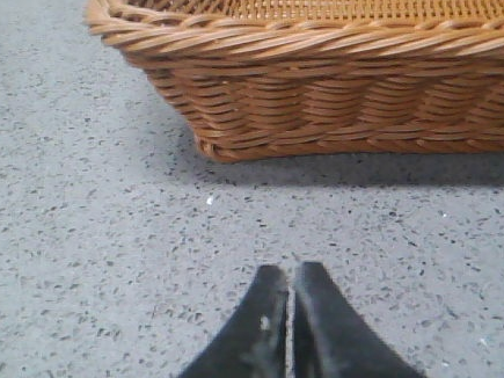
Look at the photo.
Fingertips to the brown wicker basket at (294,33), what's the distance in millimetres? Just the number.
99
